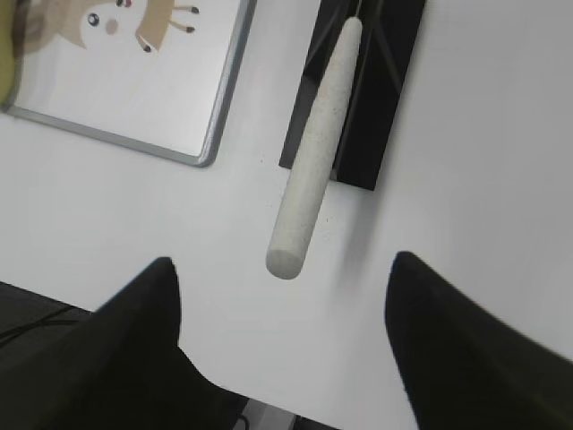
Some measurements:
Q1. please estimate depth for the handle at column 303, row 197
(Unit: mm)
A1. I'd say 212 millimeters.

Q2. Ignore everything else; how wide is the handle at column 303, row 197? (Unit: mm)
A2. It's about 18 millimeters across.

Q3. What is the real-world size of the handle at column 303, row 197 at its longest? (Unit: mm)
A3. About 137 millimeters, I think.

